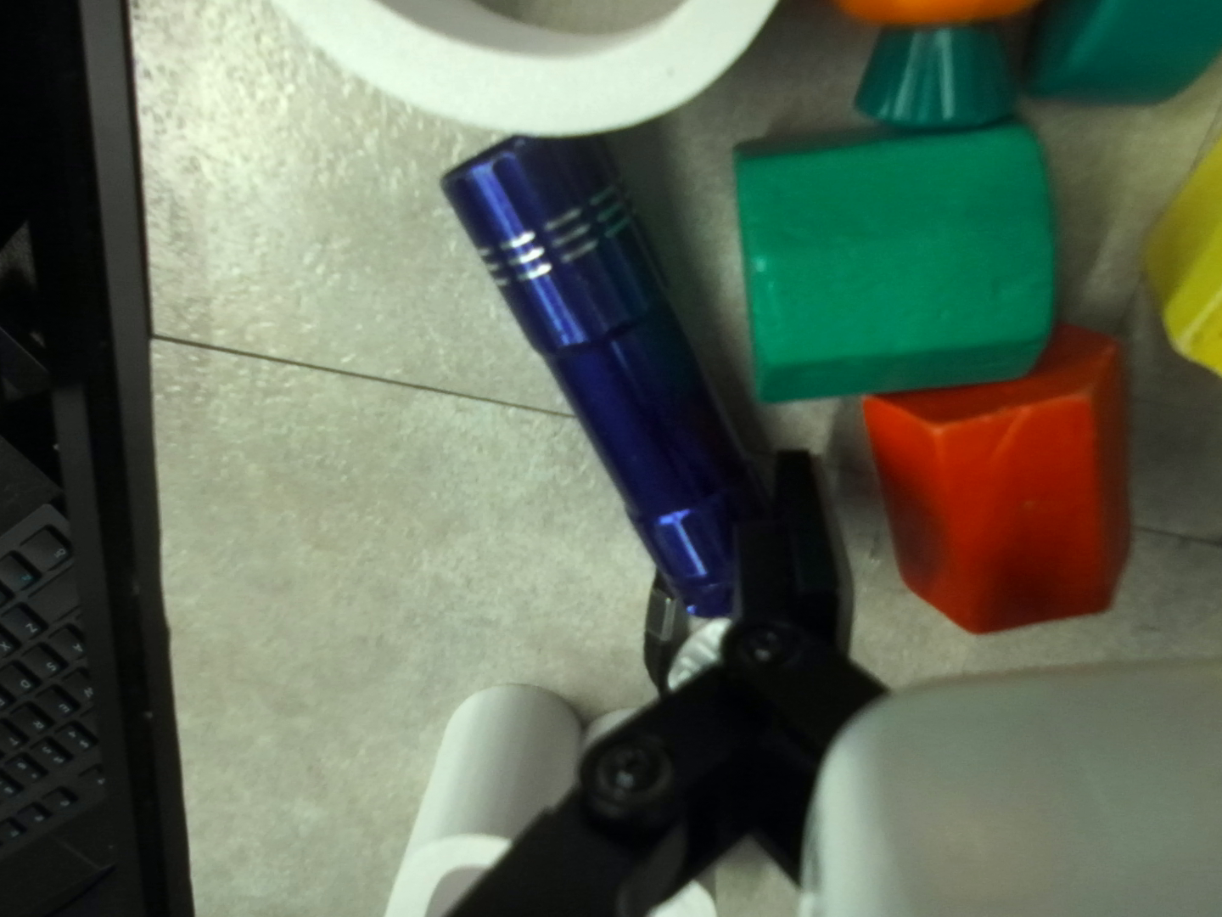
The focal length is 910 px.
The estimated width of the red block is 0.038 m.
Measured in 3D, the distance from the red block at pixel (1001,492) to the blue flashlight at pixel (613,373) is 0.062 m.
